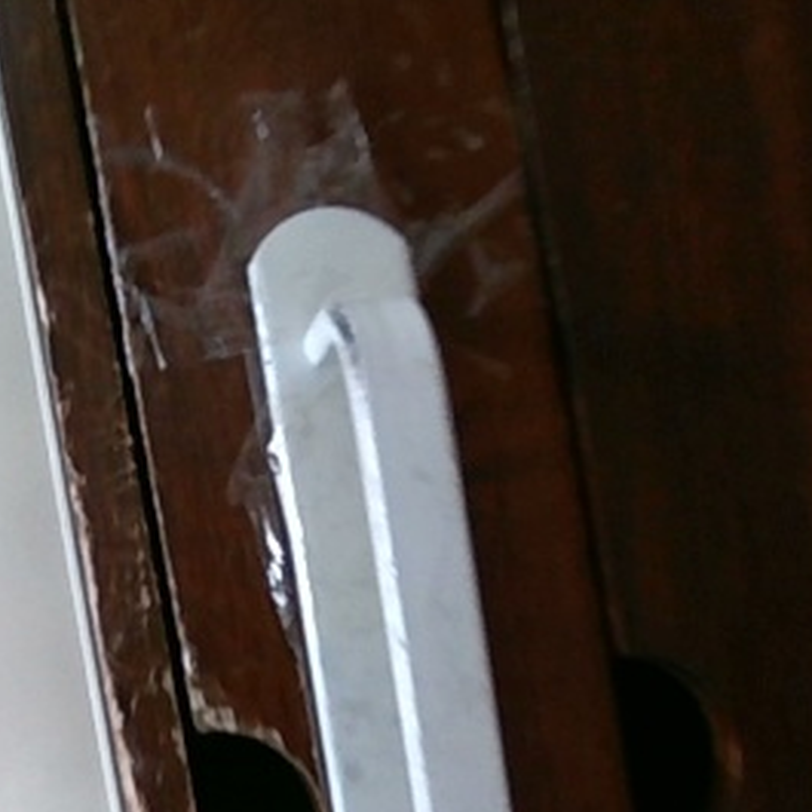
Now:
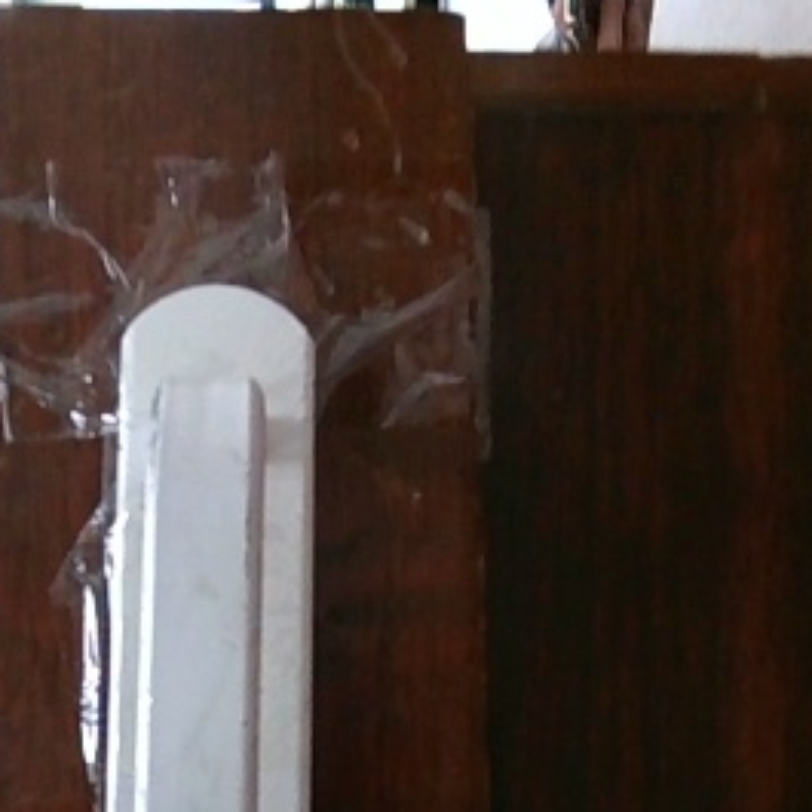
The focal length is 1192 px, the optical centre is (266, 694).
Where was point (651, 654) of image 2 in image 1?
[733, 436]
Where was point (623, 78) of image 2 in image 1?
out of view
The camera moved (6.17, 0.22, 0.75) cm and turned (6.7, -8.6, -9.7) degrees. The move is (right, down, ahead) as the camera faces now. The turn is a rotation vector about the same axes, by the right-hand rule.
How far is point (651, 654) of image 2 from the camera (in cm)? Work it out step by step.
In image 1: (733, 436)
Lens distortion: small
Without the rotation = (733, 436) rotated by (-6.7, 8.6, 9.7) degrees = (973, 667)
Disparity in x = 973 - 651 = 322 px
Pixels from centre = 973 - 266 = 707 px
Depth = (focal length * move right - pixels from centre * move ahead) / disparity = (1192 * 6.17 - 707 * 0.75) / 322 = (7354.64 - 530.25) / 322 = 6824.39 / 322 = 21.2 cm
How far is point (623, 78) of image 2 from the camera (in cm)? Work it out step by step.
In image 1: out of view, so can't triangulate
Depth by eye: about 22.2 cm
